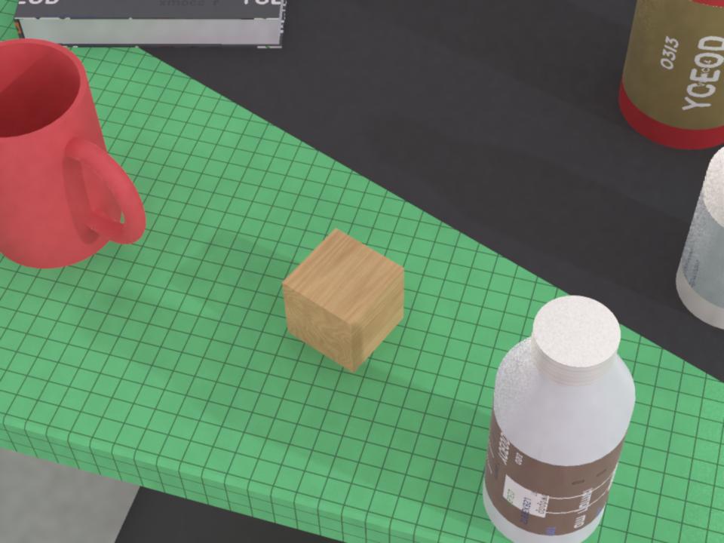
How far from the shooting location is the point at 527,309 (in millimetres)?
588

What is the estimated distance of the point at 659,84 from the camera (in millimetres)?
622

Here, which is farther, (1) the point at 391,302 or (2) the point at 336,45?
(2) the point at 336,45

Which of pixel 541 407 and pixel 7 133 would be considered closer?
pixel 541 407

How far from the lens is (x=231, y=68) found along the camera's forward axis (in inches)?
27.23

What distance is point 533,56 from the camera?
69.2 centimetres

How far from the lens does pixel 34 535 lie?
4.258 ft

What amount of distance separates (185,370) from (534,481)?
181 millimetres

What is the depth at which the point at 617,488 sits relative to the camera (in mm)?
531

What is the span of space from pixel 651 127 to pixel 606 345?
0.249m

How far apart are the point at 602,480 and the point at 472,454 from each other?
3.14 inches

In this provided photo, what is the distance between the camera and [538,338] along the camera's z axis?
0.430 meters

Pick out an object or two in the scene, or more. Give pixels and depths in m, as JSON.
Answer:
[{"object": "bottle", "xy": [557, 424], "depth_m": 0.443}, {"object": "mug", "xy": [56, 162], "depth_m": 0.557}]

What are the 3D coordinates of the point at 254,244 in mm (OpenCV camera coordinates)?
(-53, -13, 616)

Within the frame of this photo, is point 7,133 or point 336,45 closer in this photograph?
point 7,133

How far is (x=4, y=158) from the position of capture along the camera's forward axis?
21.50 inches

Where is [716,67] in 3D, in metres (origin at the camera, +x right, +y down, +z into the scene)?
(0.171, -0.098, 0.601)

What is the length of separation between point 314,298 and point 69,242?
0.434 feet
